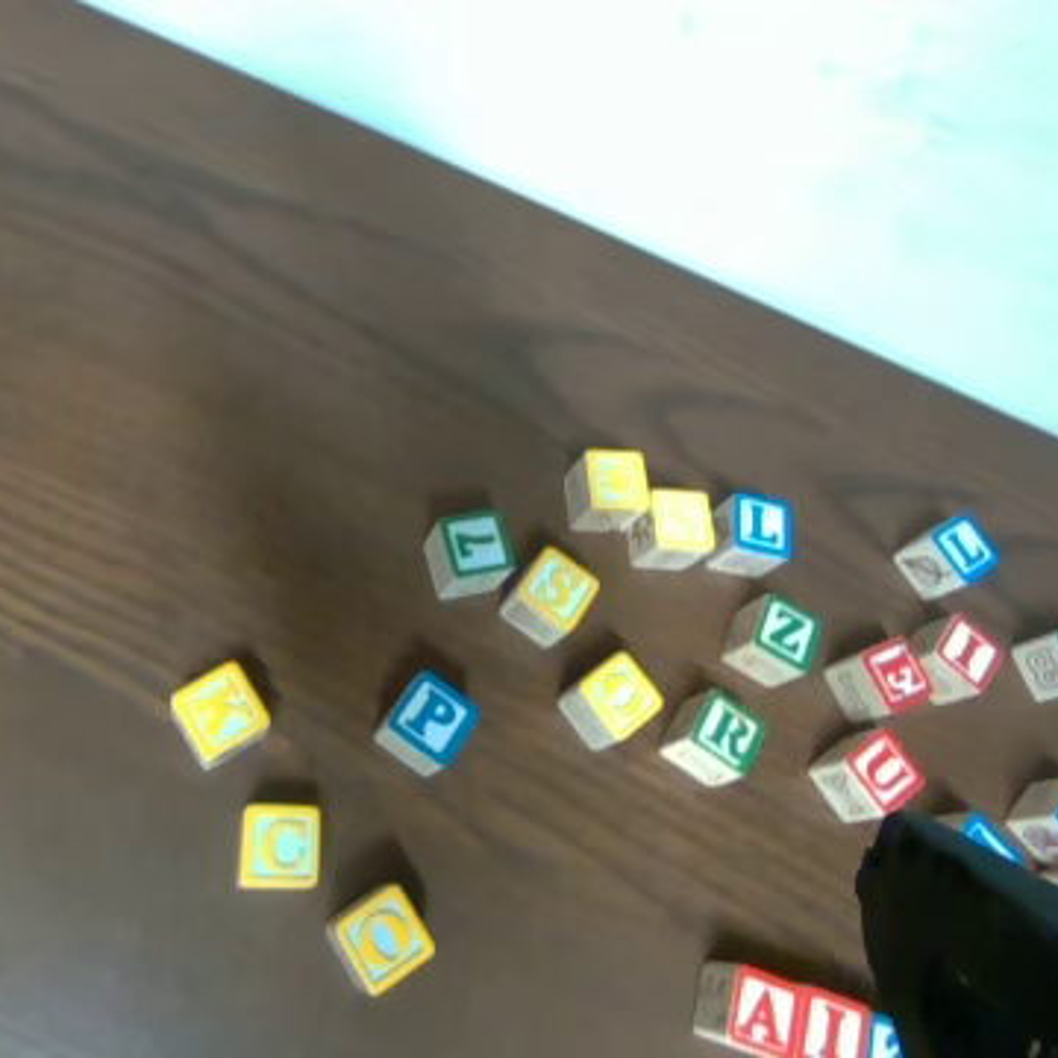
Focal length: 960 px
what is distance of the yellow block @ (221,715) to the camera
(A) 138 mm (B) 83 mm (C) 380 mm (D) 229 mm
C
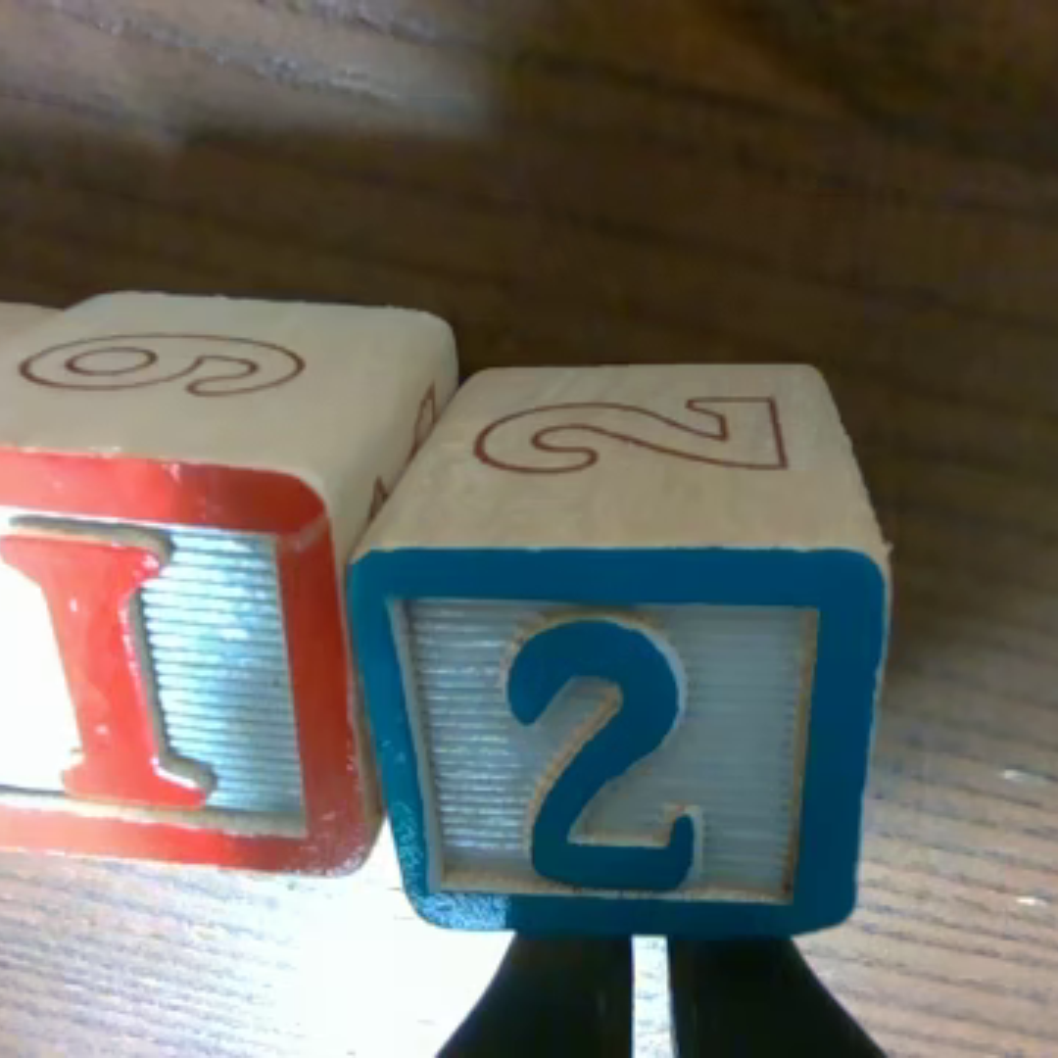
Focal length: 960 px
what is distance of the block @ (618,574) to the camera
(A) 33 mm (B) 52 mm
B
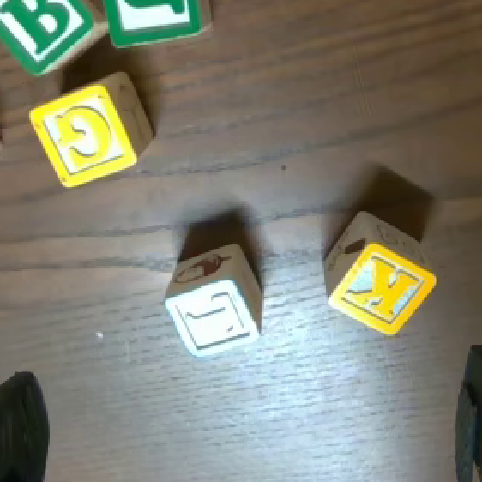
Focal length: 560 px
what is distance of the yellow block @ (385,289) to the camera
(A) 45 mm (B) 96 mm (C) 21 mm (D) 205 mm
D
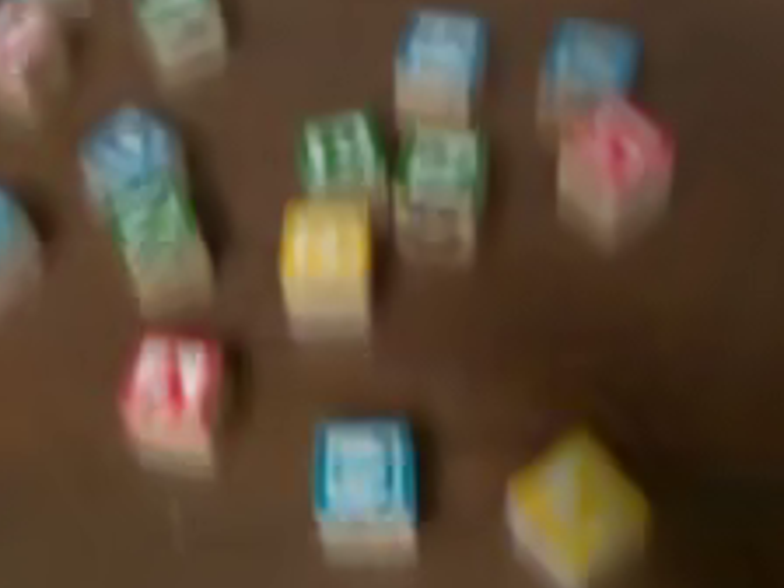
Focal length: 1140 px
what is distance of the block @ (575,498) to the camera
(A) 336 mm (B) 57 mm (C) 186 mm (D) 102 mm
A
